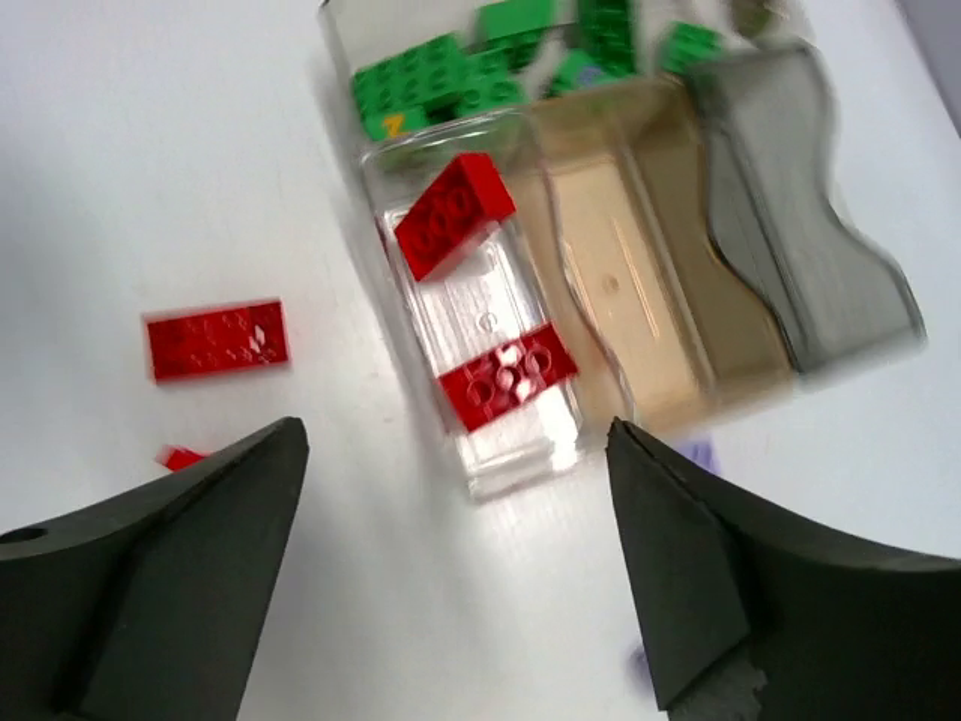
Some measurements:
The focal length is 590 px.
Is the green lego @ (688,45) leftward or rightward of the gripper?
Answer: right
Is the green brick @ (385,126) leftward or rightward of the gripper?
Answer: left
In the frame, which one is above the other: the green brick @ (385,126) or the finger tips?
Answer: the green brick @ (385,126)
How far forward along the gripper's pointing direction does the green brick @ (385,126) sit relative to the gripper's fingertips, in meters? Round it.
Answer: 0.19 m
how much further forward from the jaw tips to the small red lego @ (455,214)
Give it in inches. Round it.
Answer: 6 in
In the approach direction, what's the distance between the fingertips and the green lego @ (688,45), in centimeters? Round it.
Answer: 28 cm
